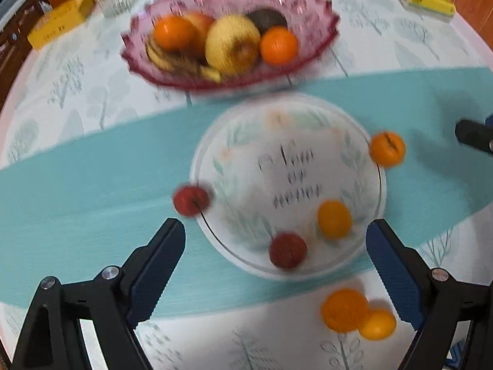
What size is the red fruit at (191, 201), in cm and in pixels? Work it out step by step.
True size ~ 2.8 cm
Edges: (191, 185), (191, 217)
Size in the image = 217 - 185 = 32 px
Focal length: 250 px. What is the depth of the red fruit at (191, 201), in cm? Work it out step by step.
Depth = focal length * true size / size in the image = 250 * 2.8 / 32 = 21.9 cm
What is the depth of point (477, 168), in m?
0.257
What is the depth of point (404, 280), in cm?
7.2
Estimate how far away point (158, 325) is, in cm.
17.7
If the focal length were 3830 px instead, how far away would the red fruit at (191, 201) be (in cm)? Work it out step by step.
Depth = focal length * true size / size in the image = 3830 * 2.8 / 32 = 335.1 cm
